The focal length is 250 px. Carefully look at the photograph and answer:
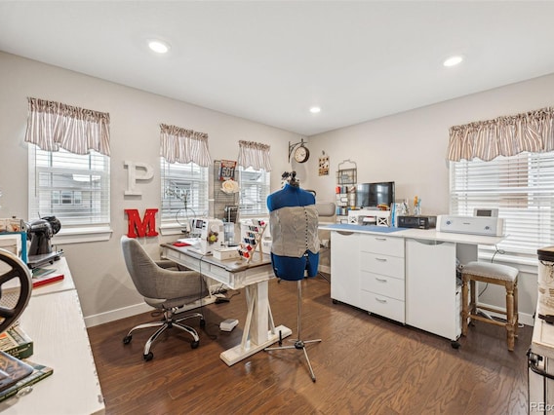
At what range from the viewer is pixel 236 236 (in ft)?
12.8

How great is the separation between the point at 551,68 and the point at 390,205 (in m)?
2.02

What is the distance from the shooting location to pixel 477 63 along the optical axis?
235cm

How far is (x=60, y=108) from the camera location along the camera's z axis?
250cm

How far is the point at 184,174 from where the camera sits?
11.1 feet

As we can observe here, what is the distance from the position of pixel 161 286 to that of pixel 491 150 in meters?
3.70

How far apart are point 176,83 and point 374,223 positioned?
9.67ft

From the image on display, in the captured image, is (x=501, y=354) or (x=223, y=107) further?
(x=223, y=107)

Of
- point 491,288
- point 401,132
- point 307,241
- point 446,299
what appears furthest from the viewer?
point 401,132

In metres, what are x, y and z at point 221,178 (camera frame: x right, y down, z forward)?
(-0.79, -0.41, 3.64)

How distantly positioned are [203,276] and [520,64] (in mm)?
3595

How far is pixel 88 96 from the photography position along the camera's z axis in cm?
266

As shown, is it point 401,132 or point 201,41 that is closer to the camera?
point 201,41

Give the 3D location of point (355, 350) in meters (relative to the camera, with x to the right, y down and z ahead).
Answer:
(0.69, 1.26, 2.21)

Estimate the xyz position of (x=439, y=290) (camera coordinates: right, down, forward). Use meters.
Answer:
(1.51, 0.78, 2.32)

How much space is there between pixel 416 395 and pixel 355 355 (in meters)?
0.53

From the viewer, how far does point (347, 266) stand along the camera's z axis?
3070 mm

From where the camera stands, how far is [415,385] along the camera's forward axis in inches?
69.8

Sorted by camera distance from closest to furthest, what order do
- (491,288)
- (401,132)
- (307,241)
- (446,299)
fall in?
(307,241)
(446,299)
(491,288)
(401,132)

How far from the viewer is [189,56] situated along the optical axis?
2.30 metres

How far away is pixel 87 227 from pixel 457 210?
432cm

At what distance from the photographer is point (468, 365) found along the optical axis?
1.96 meters

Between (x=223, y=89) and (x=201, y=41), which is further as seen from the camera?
(x=223, y=89)
